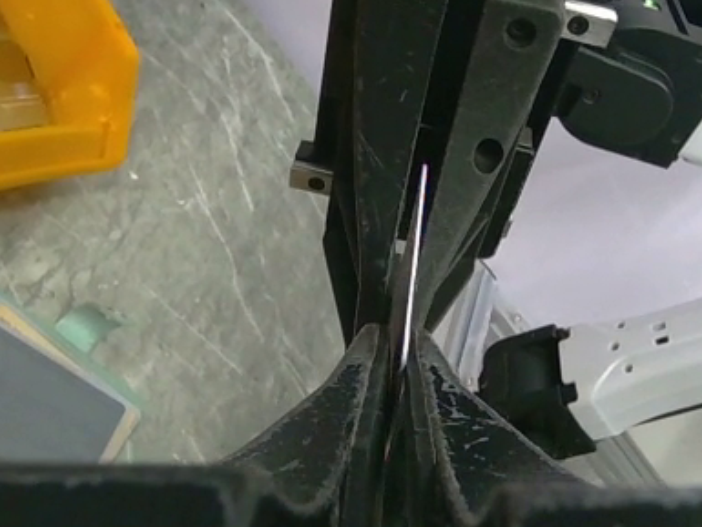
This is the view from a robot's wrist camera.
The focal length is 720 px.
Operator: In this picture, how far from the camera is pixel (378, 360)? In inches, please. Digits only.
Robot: 5.0
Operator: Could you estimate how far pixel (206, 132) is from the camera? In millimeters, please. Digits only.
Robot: 531
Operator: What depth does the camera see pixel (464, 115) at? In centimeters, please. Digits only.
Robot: 18.8
